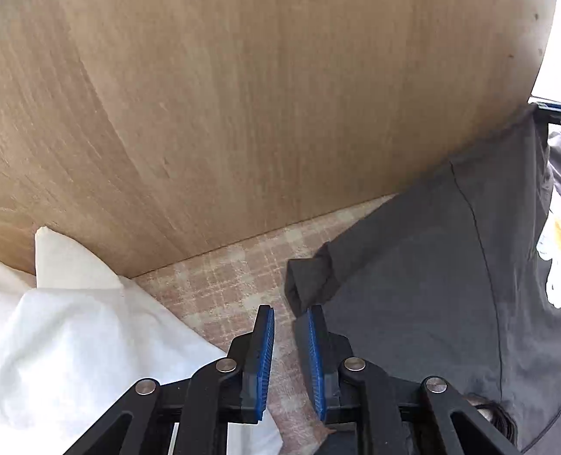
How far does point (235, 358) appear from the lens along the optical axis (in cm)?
7.5

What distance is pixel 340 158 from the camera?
180mm

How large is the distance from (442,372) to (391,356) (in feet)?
0.14

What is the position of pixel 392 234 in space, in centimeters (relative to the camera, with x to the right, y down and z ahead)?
(8.7, 0.5, 19.4)

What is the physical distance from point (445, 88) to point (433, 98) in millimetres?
15

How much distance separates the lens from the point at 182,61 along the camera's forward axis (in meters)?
0.10

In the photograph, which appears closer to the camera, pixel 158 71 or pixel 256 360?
pixel 256 360

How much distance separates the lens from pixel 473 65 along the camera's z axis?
0.445ft

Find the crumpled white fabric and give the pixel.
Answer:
(57, 339)

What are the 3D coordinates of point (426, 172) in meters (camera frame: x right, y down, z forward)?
(0.141, -0.055, 0.227)

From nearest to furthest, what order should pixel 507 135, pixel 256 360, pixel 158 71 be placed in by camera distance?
1. pixel 256 360
2. pixel 158 71
3. pixel 507 135

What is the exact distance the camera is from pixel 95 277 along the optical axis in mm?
133

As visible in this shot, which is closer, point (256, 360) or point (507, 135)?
point (256, 360)

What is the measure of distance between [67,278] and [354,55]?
0.683 feet

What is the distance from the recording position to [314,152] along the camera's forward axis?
0.17 meters

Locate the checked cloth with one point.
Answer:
(230,270)

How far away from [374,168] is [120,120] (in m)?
0.18

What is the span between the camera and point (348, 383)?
0.06 metres

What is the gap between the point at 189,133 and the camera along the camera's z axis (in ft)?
0.42
